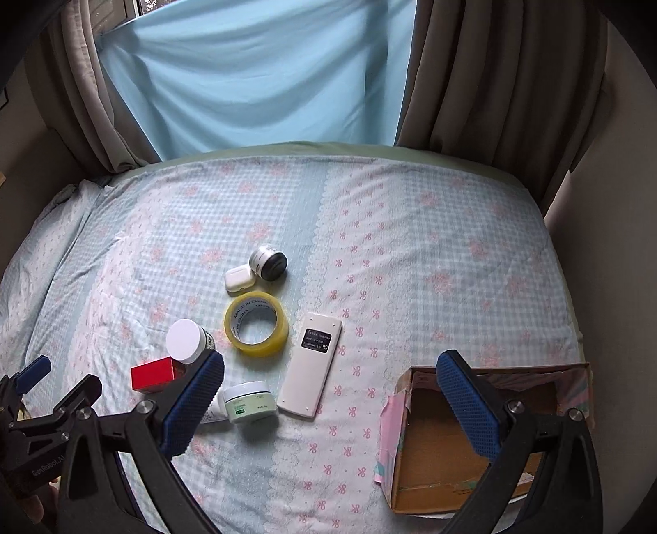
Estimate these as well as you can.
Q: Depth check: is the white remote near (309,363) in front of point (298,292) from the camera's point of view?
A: yes
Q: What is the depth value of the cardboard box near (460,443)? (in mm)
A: Approximately 274 millimetres.
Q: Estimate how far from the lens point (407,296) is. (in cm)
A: Roughly 40.2 centimetres from the viewpoint.
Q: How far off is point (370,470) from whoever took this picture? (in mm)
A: Depth: 275 millimetres.
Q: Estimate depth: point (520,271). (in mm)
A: Depth: 404 millimetres.
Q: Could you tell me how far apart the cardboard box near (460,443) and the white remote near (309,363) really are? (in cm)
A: 26.0 centimetres or so.
